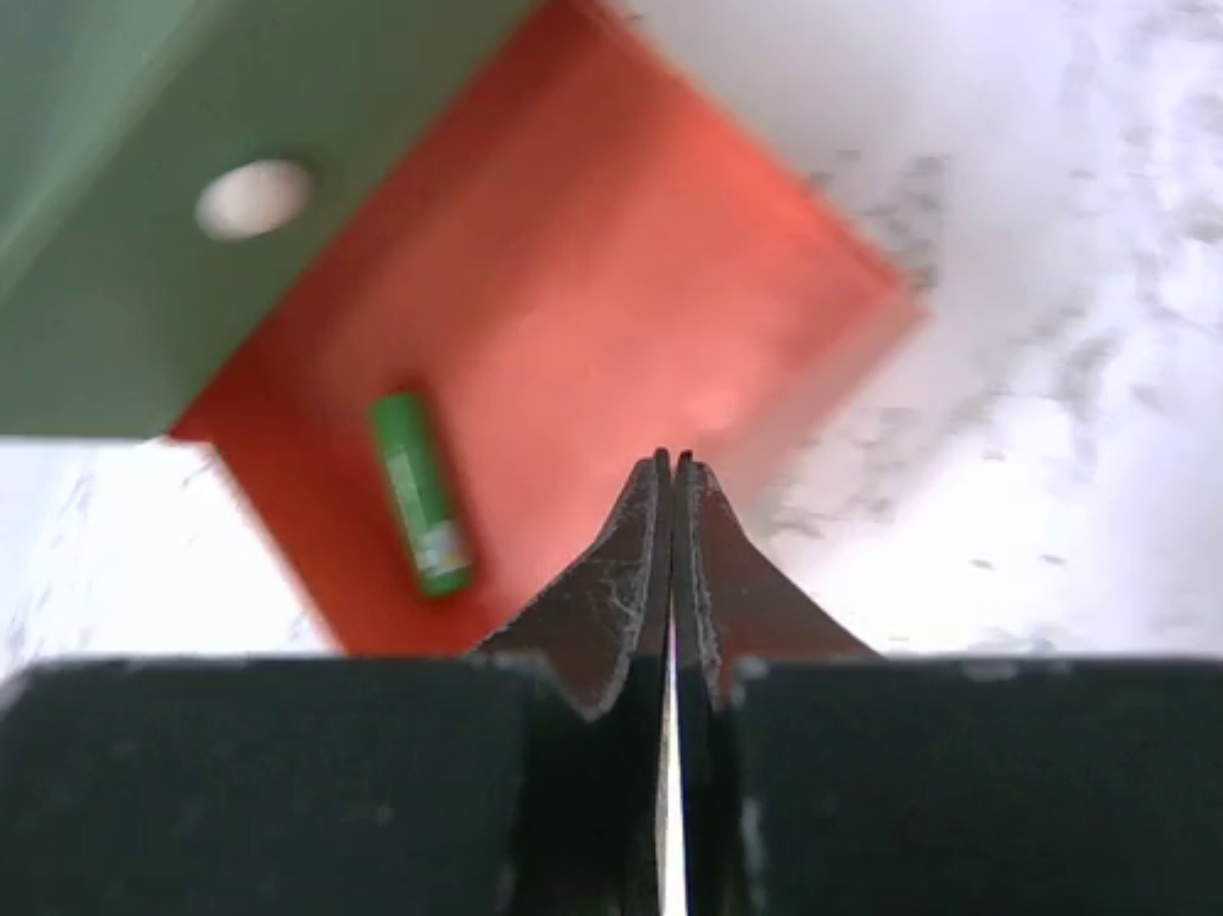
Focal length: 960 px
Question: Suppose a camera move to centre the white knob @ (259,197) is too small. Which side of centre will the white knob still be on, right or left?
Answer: left

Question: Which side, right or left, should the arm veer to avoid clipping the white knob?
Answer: right

